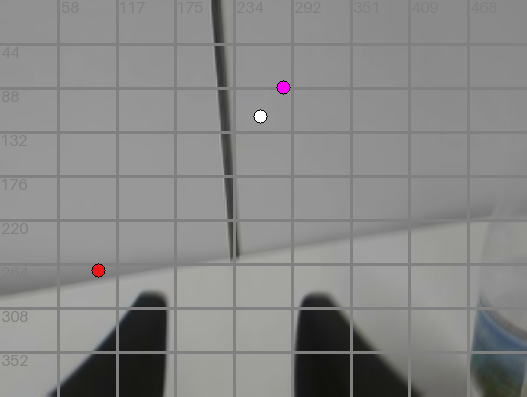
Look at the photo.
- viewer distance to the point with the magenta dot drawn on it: 48.6 cm.
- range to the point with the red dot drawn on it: 51.8 cm.
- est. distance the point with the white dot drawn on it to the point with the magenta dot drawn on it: 3.0 cm.
